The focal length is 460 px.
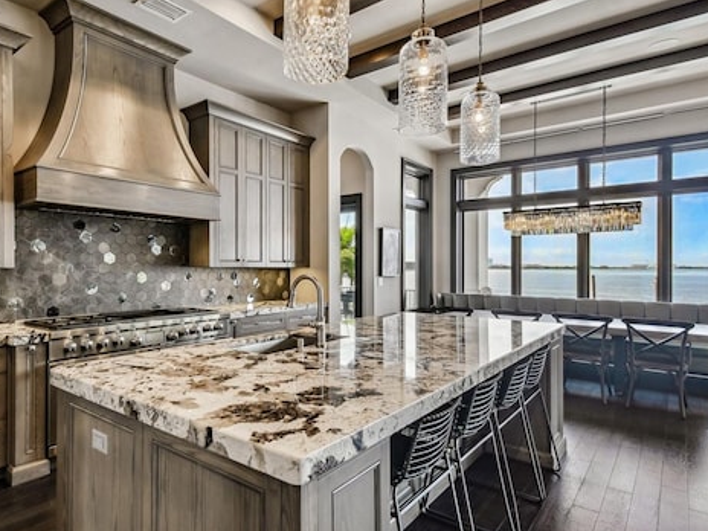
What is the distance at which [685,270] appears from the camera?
6064mm

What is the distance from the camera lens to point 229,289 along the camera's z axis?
472cm

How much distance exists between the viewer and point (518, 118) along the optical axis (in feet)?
21.3

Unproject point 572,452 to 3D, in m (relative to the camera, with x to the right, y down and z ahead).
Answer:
(1.55, 1.34, 3.48)

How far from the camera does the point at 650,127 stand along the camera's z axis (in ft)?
20.0

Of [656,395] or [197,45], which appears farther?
[656,395]

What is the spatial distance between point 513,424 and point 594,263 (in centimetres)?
409

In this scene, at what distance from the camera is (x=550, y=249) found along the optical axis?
6920 mm

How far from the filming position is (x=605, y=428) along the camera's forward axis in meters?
4.03

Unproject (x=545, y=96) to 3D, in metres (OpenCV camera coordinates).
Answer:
(2.16, -1.93, 5.45)

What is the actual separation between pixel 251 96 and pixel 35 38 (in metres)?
2.12

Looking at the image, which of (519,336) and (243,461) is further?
(519,336)

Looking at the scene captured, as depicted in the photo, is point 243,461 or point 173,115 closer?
point 243,461

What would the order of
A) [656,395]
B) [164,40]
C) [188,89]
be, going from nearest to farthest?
[164,40] → [188,89] → [656,395]

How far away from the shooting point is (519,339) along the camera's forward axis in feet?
8.60

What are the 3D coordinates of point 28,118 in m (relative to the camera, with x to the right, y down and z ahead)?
(-2.35, -1.06, 3.04)

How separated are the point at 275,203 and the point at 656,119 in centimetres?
487

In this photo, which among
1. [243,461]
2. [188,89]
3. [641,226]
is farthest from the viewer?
[641,226]

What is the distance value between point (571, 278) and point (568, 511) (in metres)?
4.68

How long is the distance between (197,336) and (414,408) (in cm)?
262

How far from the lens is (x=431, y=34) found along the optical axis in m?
2.37

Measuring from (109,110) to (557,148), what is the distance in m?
5.85

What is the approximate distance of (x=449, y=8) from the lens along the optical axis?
12.2ft
